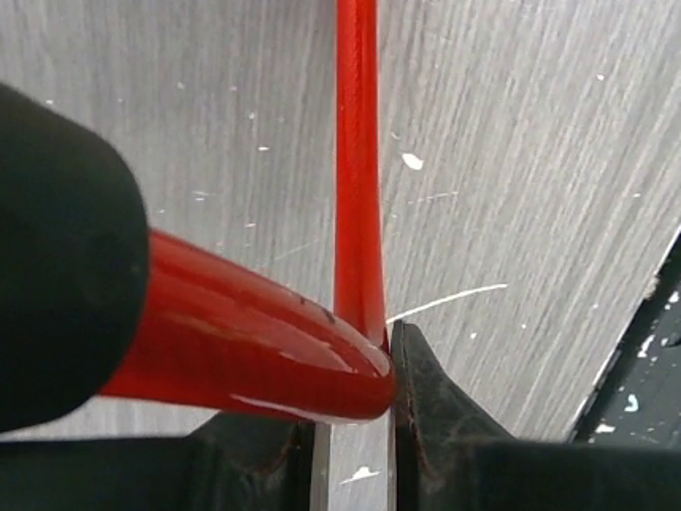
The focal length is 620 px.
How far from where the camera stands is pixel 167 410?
1.051 ft

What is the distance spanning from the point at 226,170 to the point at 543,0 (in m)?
0.129

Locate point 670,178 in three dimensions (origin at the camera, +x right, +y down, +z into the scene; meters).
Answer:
(0.129, -0.030, 0.238)

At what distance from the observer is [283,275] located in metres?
0.270

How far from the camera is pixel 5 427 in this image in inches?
1.55

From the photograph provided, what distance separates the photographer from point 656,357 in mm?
290

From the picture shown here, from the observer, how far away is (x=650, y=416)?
31.1cm

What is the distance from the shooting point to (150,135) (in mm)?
236

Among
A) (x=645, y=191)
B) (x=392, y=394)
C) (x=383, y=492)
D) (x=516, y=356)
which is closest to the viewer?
(x=383, y=492)

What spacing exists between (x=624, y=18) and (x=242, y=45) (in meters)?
0.130

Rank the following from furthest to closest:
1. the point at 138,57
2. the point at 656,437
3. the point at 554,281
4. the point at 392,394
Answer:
the point at 656,437, the point at 554,281, the point at 138,57, the point at 392,394

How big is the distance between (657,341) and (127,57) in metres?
0.256

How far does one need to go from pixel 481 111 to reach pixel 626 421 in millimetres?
190

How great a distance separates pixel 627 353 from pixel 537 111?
0.442ft

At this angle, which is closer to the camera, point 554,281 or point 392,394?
point 392,394

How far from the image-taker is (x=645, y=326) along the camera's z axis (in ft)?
0.924

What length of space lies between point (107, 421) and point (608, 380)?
0.256m

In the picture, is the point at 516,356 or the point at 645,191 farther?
the point at 516,356

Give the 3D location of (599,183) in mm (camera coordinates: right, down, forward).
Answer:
(102, -28, 241)

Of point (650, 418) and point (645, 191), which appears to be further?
point (650, 418)

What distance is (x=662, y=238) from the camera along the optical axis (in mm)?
254

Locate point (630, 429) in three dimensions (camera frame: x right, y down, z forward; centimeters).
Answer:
(15.2, 9.1, 31.7)

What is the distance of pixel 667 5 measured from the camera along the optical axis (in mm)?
203
